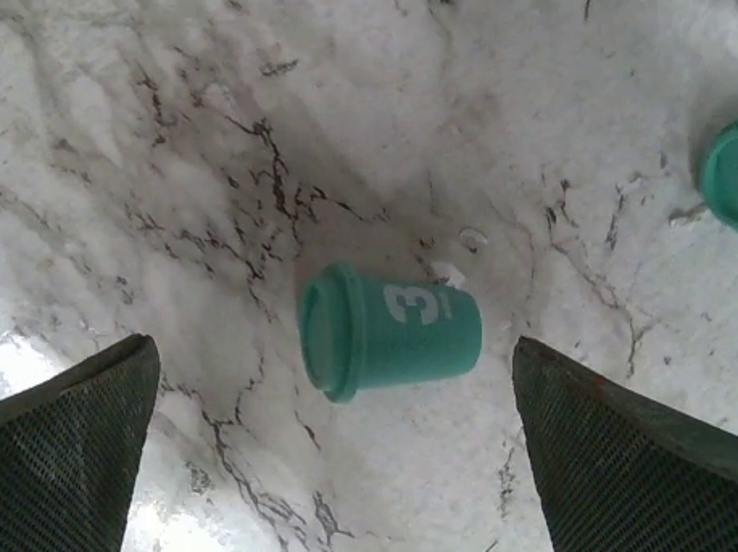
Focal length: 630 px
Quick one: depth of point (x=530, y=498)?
~19.6 centimeters.
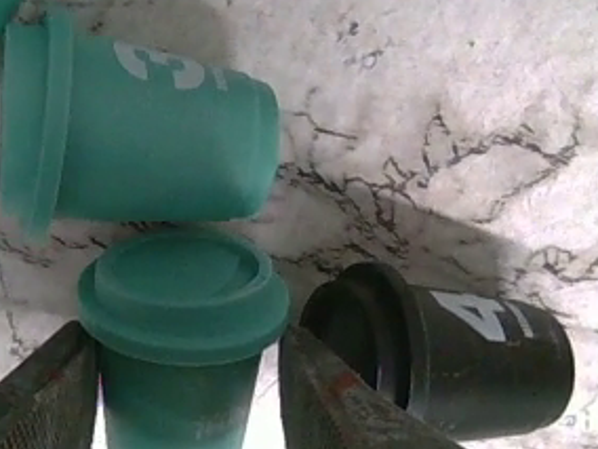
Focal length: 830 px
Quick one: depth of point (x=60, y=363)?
~12.0 centimeters.
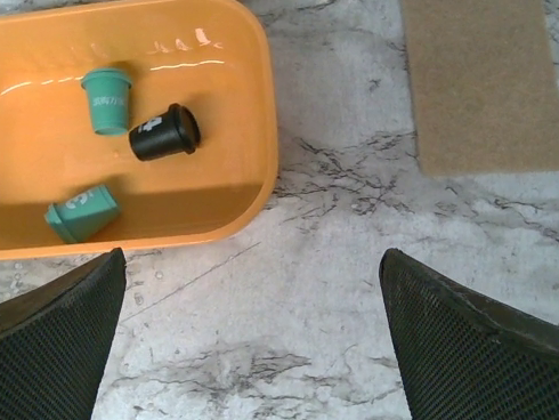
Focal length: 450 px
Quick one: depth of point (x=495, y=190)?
~31.5 centimeters.
